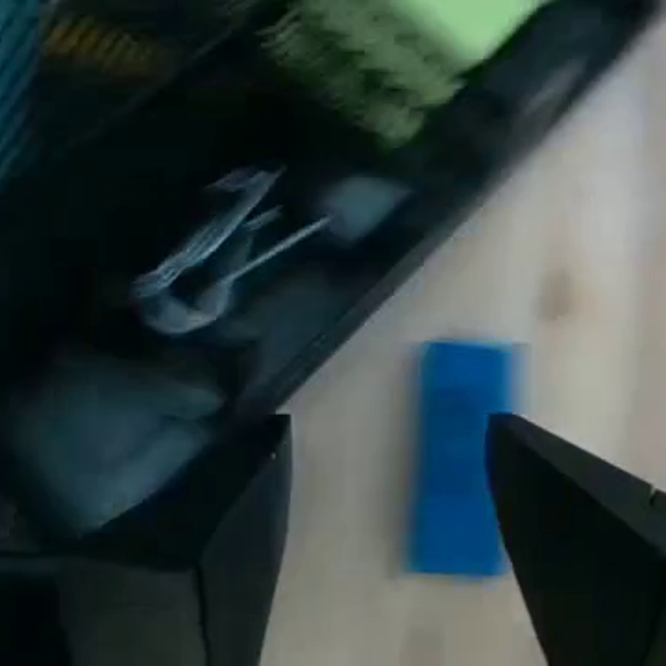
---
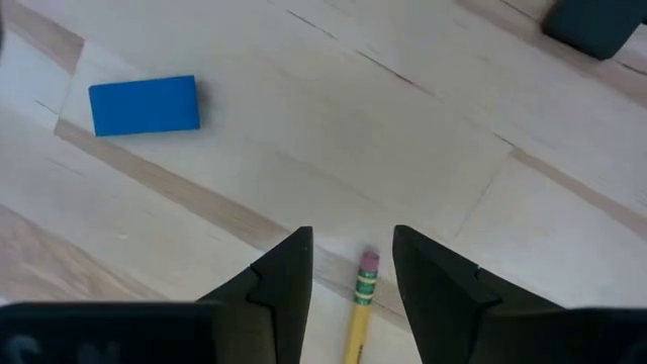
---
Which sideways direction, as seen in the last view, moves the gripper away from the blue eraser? right
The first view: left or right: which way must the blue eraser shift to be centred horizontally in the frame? left
